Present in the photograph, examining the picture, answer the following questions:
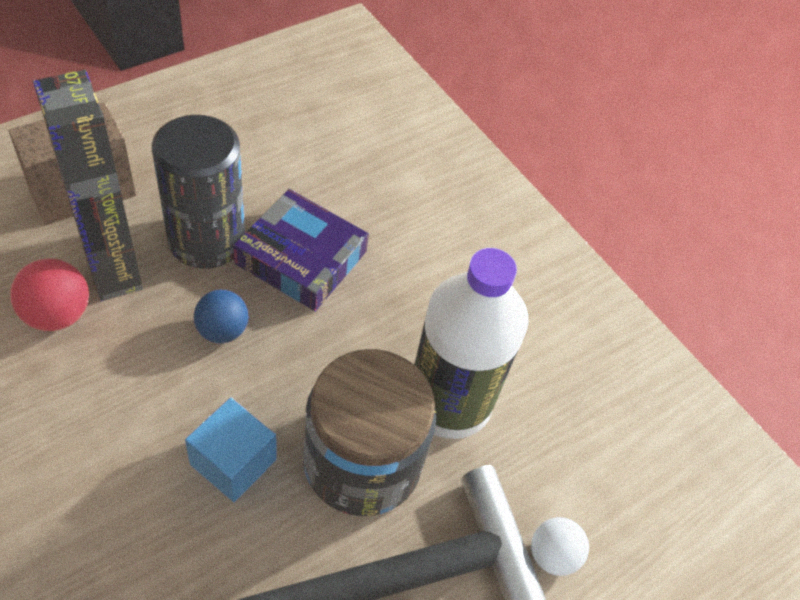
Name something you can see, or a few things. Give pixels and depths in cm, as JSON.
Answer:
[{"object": "bottle", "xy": [471, 342], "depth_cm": 58.3}, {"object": "box", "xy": [90, 180], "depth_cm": 61.3}]

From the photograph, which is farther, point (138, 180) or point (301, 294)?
point (138, 180)

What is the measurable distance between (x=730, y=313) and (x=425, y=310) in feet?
3.622

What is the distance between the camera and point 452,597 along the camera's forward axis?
0.619m

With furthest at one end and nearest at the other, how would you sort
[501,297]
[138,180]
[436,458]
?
[138,180], [436,458], [501,297]

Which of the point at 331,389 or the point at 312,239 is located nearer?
the point at 331,389

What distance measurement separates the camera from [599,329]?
76.3 centimetres

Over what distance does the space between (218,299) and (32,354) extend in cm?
15.2

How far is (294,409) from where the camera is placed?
0.688m

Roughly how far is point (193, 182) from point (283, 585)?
299 mm

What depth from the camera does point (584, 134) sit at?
1.912 meters

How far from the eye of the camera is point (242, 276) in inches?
29.68

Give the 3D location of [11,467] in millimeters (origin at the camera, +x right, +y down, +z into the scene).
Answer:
(-280, 121, 638)

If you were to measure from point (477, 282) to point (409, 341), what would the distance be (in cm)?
18.8

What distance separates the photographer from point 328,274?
73.0 cm

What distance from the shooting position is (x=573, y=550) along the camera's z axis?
60.9 cm

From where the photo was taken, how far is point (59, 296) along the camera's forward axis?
66.7cm

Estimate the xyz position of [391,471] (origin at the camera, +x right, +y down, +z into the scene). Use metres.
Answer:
(-0.006, 0.113, 0.582)
